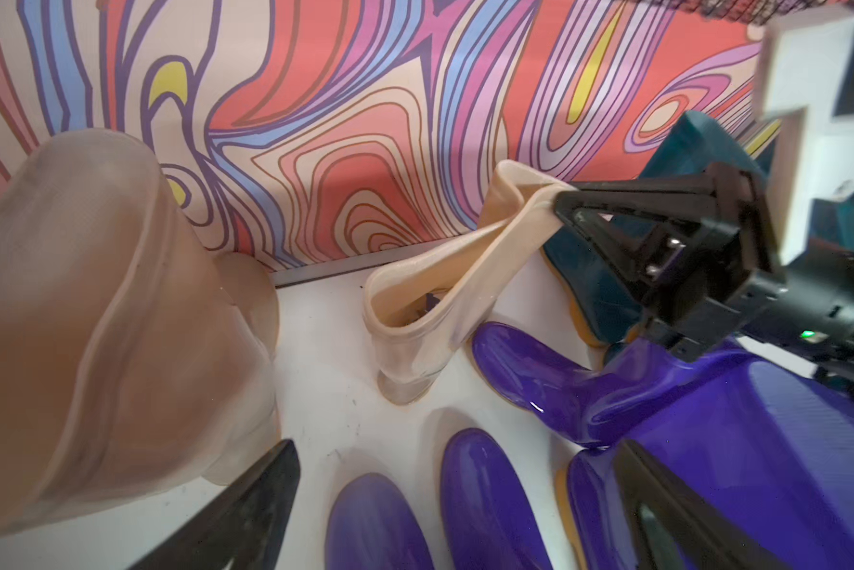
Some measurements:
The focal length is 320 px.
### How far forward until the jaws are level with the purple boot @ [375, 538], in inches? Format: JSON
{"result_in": 3.6}

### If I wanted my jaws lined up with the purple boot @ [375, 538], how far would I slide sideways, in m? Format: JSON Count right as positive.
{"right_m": -0.070}

